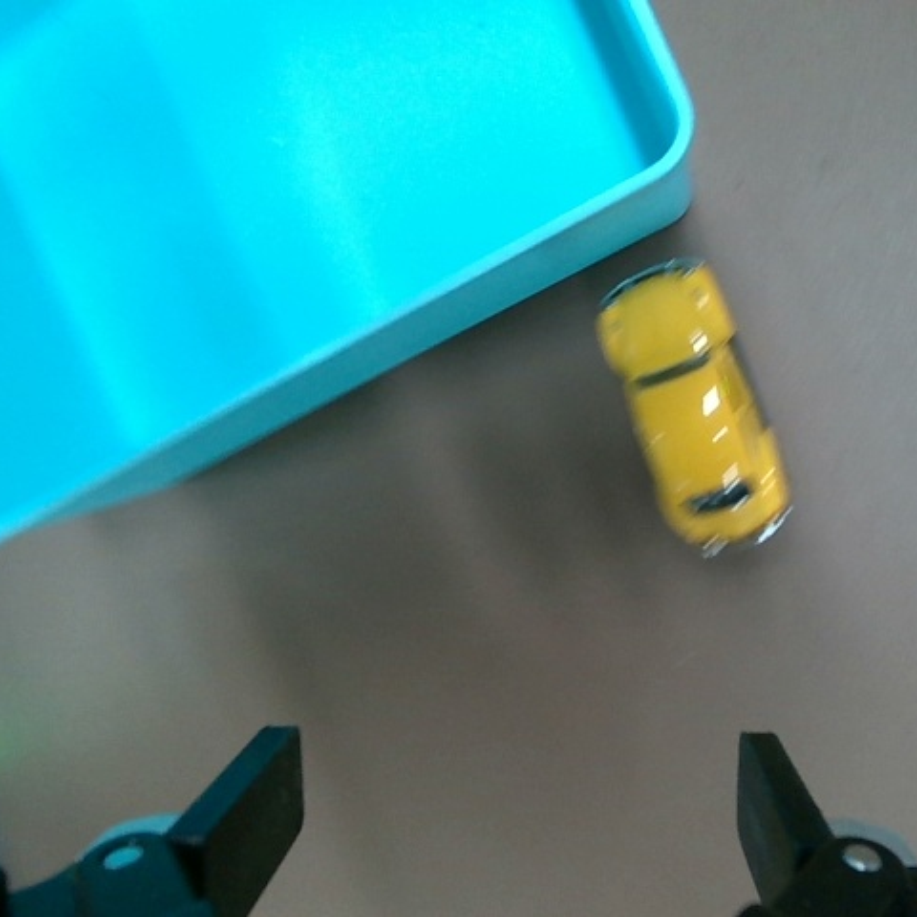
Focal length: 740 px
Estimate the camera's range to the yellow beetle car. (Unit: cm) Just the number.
25.1
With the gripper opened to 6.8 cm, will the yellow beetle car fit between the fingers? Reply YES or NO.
YES.
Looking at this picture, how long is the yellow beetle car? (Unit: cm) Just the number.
10.3
